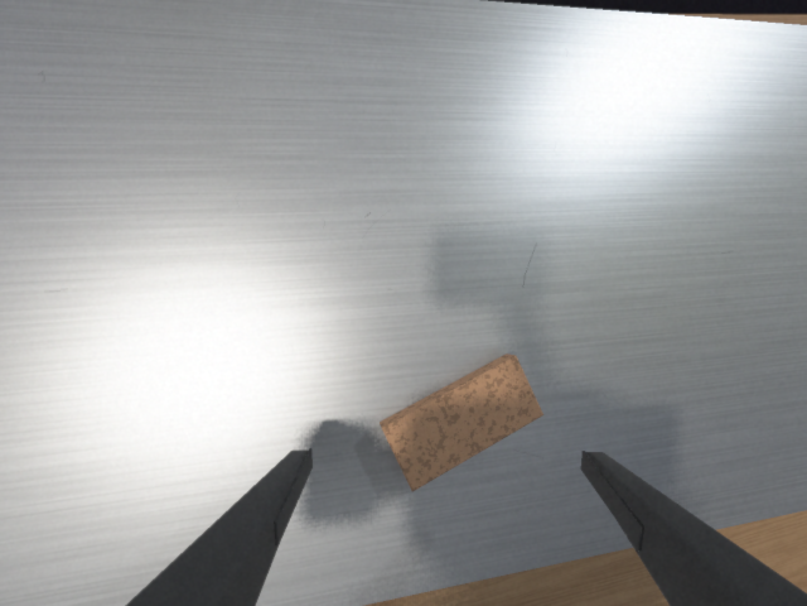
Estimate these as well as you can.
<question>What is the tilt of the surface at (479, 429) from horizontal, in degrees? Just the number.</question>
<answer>0</answer>
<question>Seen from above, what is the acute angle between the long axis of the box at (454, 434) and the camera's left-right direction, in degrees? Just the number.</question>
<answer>26</answer>
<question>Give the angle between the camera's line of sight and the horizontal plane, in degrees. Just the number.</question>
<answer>80</answer>
